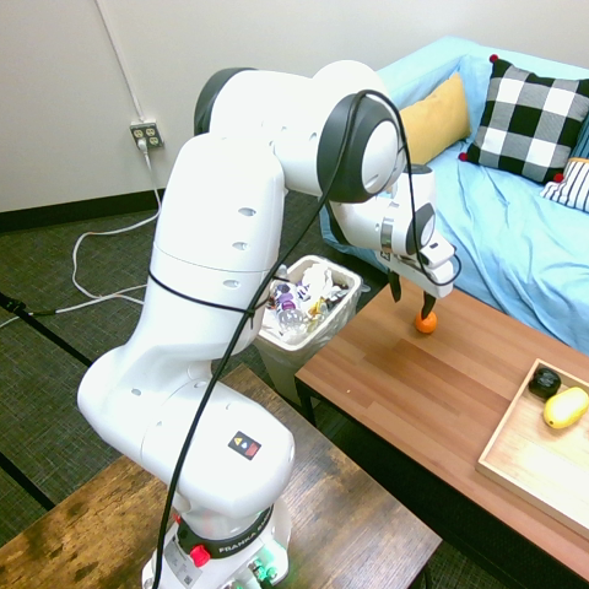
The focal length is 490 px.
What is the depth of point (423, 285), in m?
1.005
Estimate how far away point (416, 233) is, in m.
0.835
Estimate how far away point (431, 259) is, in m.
0.933
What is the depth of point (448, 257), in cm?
95.1
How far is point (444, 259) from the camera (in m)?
0.946
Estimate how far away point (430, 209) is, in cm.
86.6
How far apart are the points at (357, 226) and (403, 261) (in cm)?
19.8
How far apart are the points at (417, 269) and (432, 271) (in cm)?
5.7
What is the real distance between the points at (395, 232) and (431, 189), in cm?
12.2
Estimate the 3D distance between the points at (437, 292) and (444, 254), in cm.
8.1
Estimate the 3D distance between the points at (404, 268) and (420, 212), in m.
0.211
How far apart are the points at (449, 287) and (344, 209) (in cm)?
29.5
